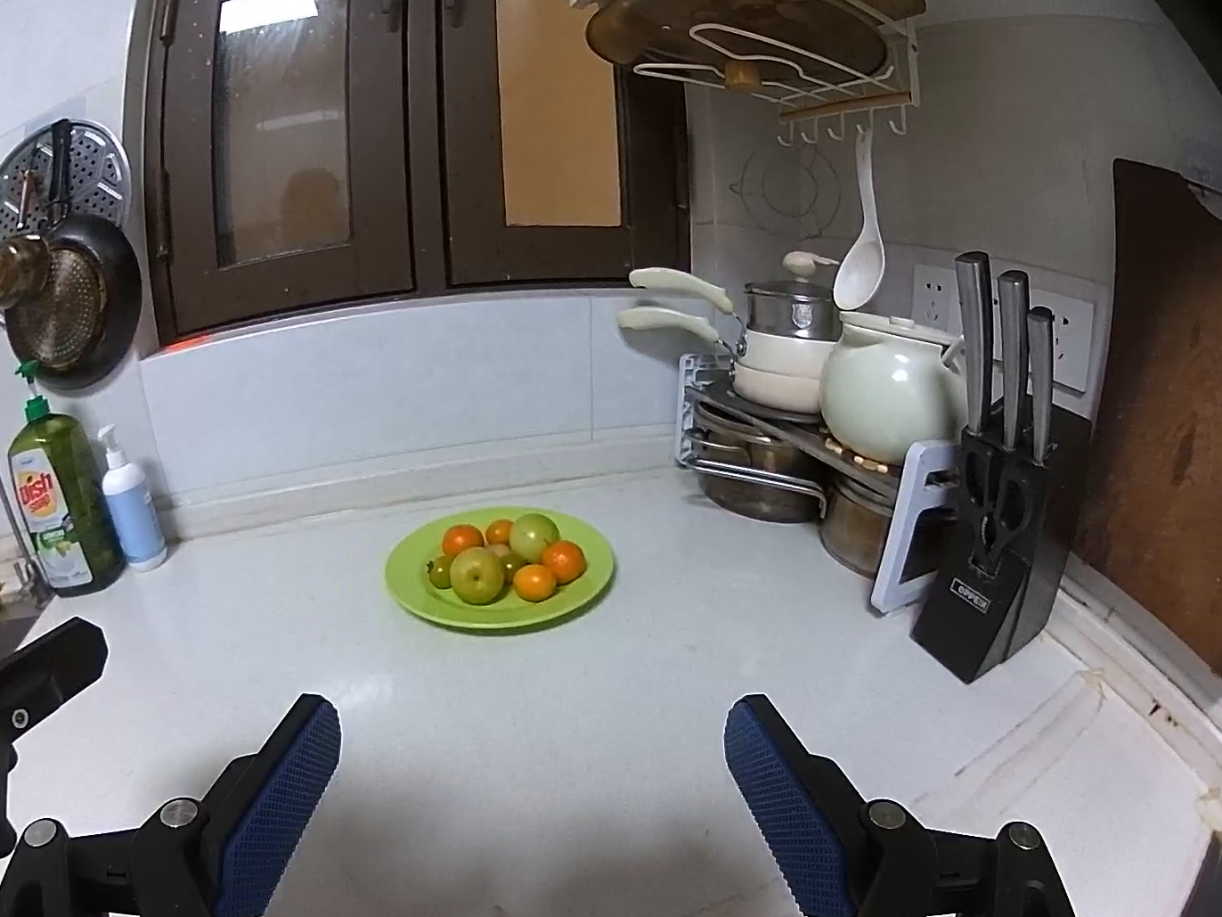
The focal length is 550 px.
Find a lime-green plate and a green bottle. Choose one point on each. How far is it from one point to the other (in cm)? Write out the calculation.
Lime-green plate: pixel (408, 584), depth ≈ 50.6 cm
Green bottle: pixel (71, 471), depth ≈ 46.8 cm
Offset across the image ≈ 43.9 cm
Depth offset = 50.6 - 46.8 = 3.8 cm
Distance = sqrt(offset across the image^2 + depth offset^2) = sqrt(43.9^2 + 3.8^2) = 44.1 cm
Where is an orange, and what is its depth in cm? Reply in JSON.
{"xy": [566, 560], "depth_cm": 49.6}
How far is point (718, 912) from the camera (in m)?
0.231
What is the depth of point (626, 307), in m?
0.672
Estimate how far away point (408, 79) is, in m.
0.513
